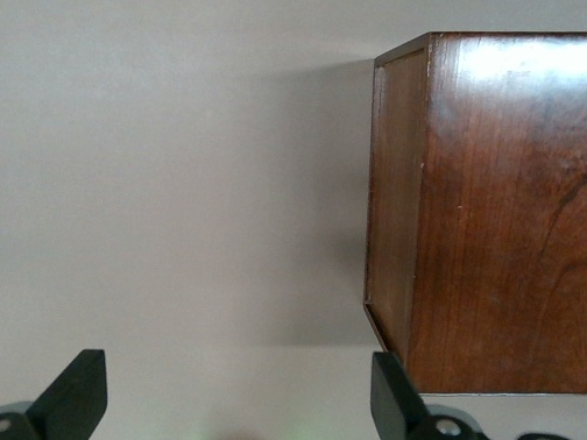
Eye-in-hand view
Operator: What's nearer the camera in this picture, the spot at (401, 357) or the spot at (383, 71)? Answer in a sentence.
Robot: Of the spot at (401, 357) and the spot at (383, 71), the lower depth value goes to the spot at (401, 357).
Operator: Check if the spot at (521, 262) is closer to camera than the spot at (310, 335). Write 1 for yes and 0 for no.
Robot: 1
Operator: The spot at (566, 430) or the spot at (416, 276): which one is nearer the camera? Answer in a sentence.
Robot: In this photo, of the spot at (566, 430) and the spot at (416, 276), the one closer to the camera is the spot at (416, 276).
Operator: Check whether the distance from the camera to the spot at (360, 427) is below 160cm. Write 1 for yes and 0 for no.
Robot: 1
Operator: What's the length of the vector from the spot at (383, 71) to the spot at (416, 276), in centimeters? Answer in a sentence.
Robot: The estimated distance from the spot at (416, 276) to the spot at (383, 71) is 26.1cm.
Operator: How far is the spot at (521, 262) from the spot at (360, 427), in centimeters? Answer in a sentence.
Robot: Going straight from the spot at (521, 262) to the spot at (360, 427) covers 41.1cm.
